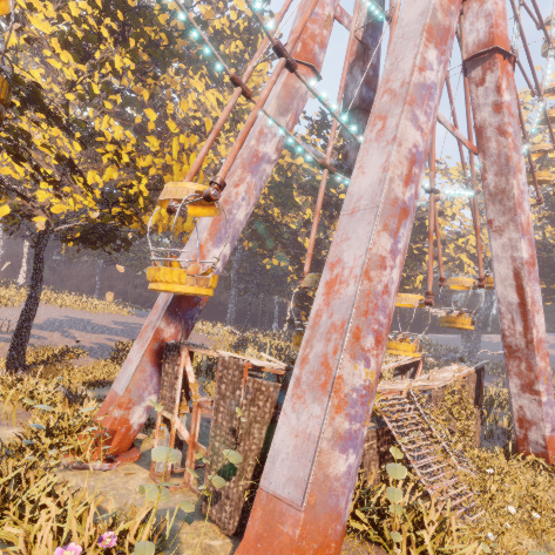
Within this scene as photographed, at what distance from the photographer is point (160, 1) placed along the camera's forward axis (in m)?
18.3

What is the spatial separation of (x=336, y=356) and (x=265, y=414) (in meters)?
2.73

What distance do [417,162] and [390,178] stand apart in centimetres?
99

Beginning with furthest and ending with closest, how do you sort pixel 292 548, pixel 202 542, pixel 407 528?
1. pixel 407 528
2. pixel 202 542
3. pixel 292 548

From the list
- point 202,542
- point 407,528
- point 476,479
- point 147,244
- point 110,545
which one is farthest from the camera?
point 147,244

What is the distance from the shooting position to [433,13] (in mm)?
10429

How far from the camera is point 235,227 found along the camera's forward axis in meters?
14.1

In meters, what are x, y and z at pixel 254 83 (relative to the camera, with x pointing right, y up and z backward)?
(-2.86, 22.80, -46.22)

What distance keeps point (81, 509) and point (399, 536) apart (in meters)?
6.85

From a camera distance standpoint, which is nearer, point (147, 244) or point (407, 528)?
point (407, 528)

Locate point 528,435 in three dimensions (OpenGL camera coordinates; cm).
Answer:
(1026, -653, -1519)

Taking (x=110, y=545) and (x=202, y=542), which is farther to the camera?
(x=202, y=542)

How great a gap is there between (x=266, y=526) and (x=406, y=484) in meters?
8.22

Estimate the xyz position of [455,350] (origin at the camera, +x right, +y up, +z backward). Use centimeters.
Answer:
(3565, -1484, -7521)

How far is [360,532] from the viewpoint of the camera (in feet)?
27.2

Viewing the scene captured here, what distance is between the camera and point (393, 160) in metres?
8.48

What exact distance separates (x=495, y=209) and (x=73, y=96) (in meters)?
19.6

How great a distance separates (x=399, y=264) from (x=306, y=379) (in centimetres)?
312

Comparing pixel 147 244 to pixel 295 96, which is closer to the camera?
pixel 295 96

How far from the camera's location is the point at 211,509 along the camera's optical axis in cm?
827

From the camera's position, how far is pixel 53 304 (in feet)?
151

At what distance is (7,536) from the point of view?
639 cm

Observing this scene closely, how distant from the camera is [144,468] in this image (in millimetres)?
11239
